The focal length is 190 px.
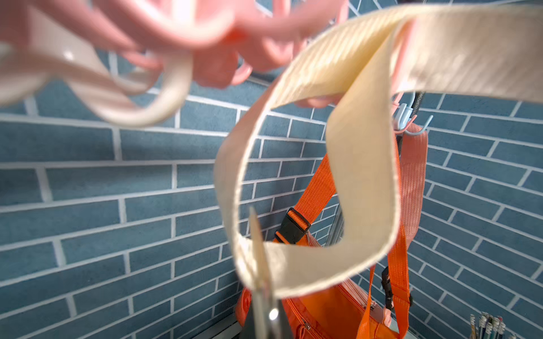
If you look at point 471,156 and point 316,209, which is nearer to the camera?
point 316,209

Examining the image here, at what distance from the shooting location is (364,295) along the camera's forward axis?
430 mm

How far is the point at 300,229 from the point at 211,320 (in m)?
0.33

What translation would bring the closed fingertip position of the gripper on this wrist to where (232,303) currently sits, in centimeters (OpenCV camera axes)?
(-8.4, 23.7, 38.6)

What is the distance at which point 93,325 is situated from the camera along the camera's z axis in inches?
10.94

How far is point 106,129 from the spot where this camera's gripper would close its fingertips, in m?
0.23

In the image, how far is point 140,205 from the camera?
259mm

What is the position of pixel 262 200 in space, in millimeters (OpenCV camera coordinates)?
(-7, 39, 414)

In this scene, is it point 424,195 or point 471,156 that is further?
point 424,195

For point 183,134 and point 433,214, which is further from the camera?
point 433,214

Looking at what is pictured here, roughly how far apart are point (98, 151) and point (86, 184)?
3.8 cm

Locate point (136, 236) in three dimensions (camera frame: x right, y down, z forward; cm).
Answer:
(-18.3, 7.3, 27.0)

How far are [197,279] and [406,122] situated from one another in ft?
1.48

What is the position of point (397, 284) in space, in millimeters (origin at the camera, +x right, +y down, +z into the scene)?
(217, 159, 312)

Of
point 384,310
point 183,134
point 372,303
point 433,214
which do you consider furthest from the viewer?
point 433,214

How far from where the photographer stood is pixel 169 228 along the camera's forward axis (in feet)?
0.98

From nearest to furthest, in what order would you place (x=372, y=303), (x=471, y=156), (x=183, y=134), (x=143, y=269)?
(x=183, y=134) < (x=143, y=269) < (x=372, y=303) < (x=471, y=156)

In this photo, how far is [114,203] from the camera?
238mm

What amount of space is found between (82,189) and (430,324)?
0.87 m

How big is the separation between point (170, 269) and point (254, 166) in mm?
223

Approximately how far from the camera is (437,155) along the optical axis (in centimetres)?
51.3

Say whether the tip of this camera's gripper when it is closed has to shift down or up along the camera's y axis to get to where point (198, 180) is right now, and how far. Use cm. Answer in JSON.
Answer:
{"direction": "up", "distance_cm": 5.1}

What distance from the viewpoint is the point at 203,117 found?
26.9 cm

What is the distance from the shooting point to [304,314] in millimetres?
417

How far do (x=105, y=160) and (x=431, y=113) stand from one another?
0.71m

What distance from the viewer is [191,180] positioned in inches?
11.43

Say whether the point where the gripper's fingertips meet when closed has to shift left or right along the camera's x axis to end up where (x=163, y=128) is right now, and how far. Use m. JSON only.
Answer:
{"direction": "left", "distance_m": 0.130}
